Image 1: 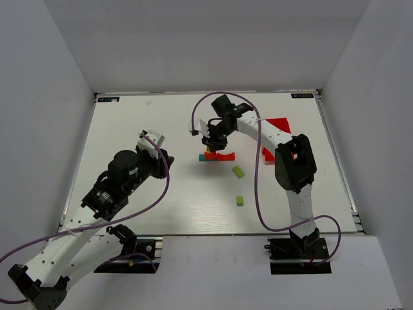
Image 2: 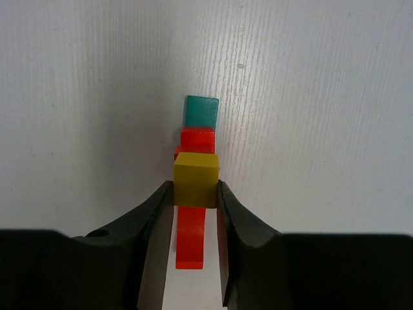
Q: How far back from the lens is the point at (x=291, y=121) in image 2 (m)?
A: Approx. 0.223 m.
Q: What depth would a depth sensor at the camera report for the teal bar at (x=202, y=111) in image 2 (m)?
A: Approx. 0.205 m.
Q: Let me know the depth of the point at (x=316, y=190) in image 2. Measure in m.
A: Approx. 0.242 m.
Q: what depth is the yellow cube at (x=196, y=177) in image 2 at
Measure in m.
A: Approx. 0.138 m.
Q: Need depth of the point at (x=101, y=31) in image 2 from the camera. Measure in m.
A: Approx. 0.194 m.
